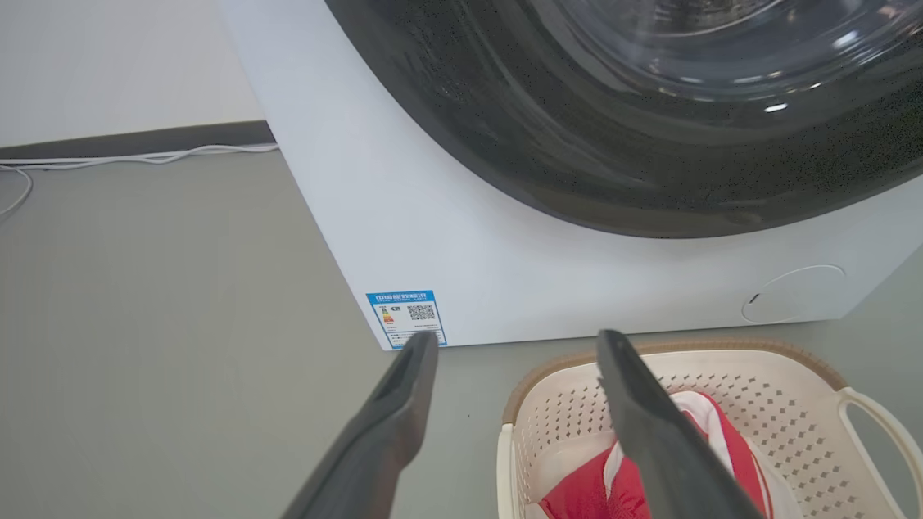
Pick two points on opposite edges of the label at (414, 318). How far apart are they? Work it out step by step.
Real size: about 6.6 cm
Edge pixels: (379, 321), (439, 317)
Apparent size = sqrt((439 - 379)^2 + (321 - 317)^2) = 60 px
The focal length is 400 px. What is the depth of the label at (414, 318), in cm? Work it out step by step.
Distance from the camera = focal length * real size / apparent size = 400 * 6.6 / 60 = 44.0 cm
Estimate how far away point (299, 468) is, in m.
0.43
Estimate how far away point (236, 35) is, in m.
0.21
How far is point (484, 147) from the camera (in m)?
0.26
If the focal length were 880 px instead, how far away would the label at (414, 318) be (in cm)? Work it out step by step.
Distance from the camera = focal length * real size / apparent size = 880 * 6.6 / 60 = 96.8 cm
